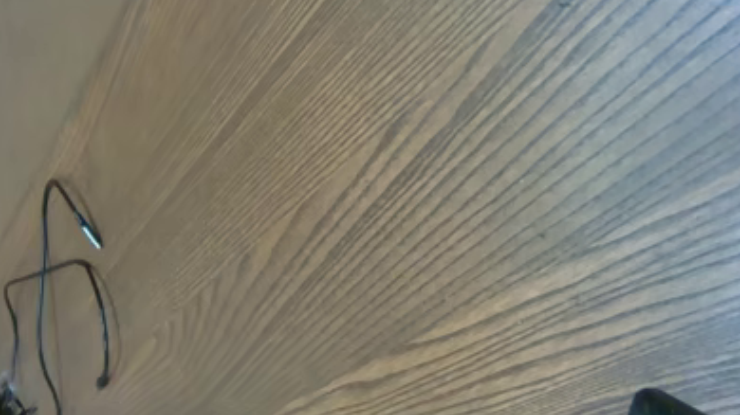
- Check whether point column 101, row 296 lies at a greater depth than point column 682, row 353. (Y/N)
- Y
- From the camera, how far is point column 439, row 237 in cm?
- Approximately 38.0 cm.
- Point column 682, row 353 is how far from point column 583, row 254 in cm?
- My estimate is 6.3 cm.
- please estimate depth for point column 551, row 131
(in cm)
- Maybe 32.6 cm.
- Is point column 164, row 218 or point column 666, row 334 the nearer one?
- That's point column 666, row 334.
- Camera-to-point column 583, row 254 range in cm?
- Somewhere near 32.7 cm.
